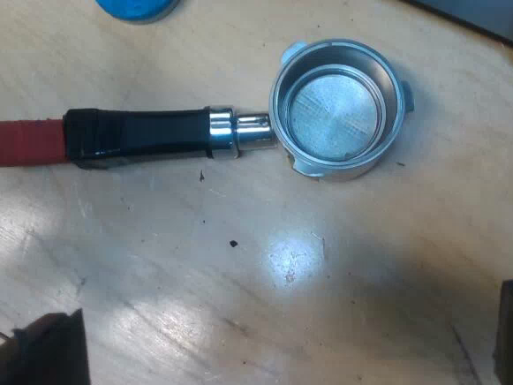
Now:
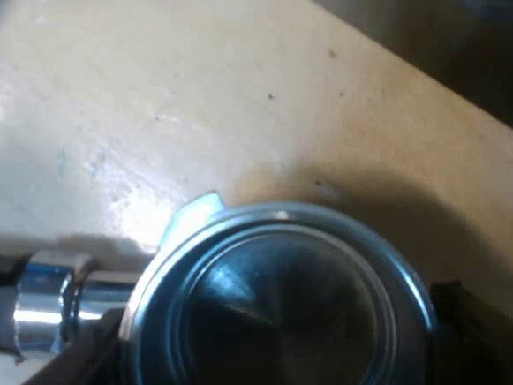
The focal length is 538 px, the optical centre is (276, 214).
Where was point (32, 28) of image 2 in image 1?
[204, 10]
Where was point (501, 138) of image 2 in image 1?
[434, 24]
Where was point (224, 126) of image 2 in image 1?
[301, 40]
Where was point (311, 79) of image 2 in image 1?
[340, 12]
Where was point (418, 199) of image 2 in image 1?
[400, 59]
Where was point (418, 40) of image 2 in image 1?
out of view
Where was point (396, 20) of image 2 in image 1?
out of view
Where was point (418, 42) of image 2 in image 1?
out of view
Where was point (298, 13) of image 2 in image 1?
out of view
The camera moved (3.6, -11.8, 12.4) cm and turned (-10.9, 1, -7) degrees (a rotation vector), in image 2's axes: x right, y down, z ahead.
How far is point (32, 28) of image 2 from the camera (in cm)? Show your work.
Same point in image 1: (204, 10)
Lens distortion: small
With the camera's turn undone = (204, 10) rotated by (10.9, -1, 7) degrees = (221, -127)
Parallax in x = 221 - 32 = 189 px
Pixels from centre = 221 - 276 = -55 px
Depth = (focal length * move right - pixels from centre * move ahead) / parallax = (538 * 3.6 - (-55) * 12.4) / 189 = (1936.8 - (-682)) / 189 = 2618.8 / 189 = 13.9 cm
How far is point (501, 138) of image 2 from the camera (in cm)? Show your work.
Same point in image 1: (434, 24)
Lens distortion: small
With the camera's turn undone = (434, 24) rotated by (10.9, -1, 7) degrees = (468, -76)
Parallax in y = -76 - 138 = -214 px
Pixels from centre = -76 - 214 = -290 px
Depth = (focal length * move down - pixels from centre * move ahead) / parallax = (538 * (-11.8) - (-290) * 12.4) / (-214) = (-6348.4 - (-3596)) / (-214) = -2752.4 / (-214) = 12.9 cm
